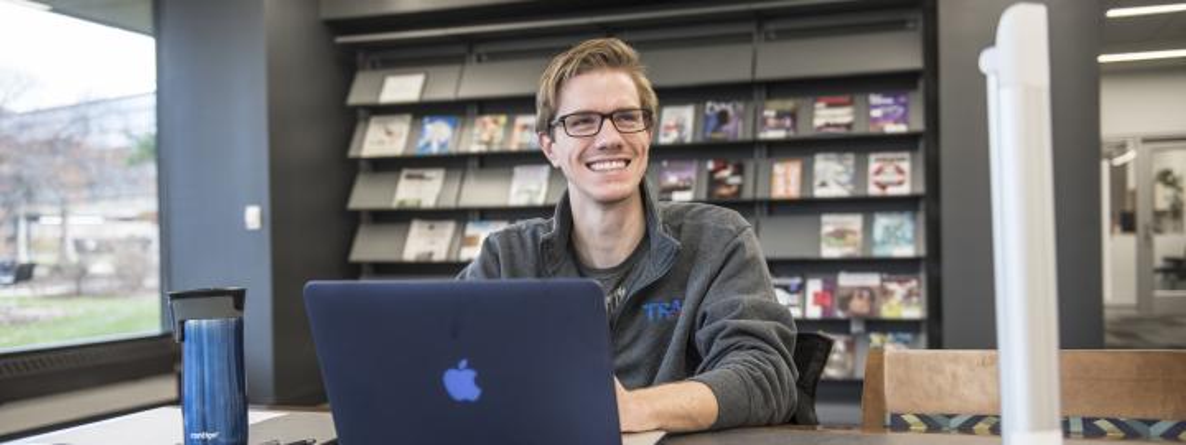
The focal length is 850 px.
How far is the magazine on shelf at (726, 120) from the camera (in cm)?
417.6
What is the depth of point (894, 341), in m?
4.05
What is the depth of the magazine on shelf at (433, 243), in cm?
461.3
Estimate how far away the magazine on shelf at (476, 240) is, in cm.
457.4
